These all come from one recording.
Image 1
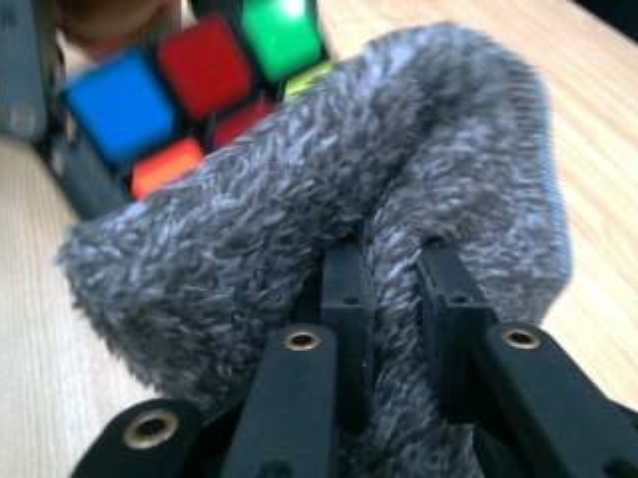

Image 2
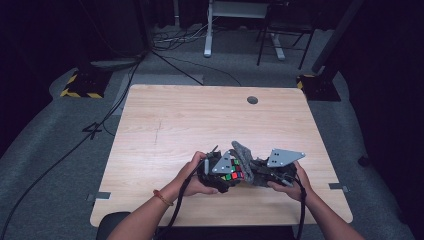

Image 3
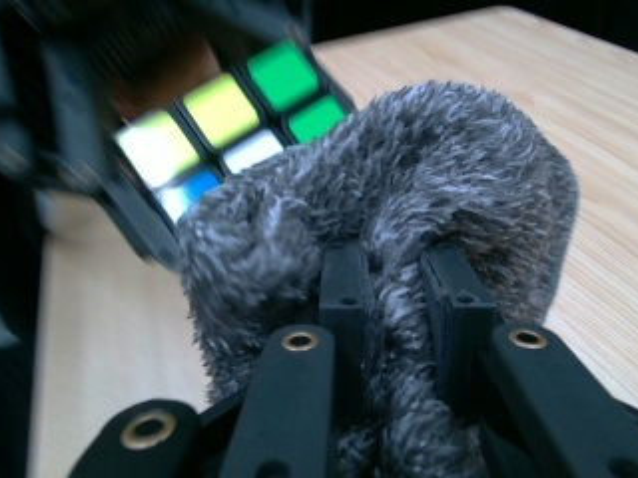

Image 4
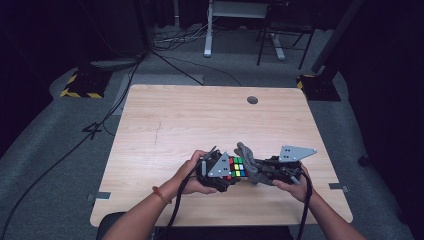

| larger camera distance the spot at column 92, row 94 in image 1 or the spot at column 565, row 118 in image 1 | the spot at column 565, row 118 in image 1 |
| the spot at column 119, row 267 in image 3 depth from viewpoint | 28.6 cm |
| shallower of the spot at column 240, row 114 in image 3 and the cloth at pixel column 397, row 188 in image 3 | the cloth at pixel column 397, row 188 in image 3 |
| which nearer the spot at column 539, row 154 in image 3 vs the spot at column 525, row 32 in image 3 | the spot at column 539, row 154 in image 3 |
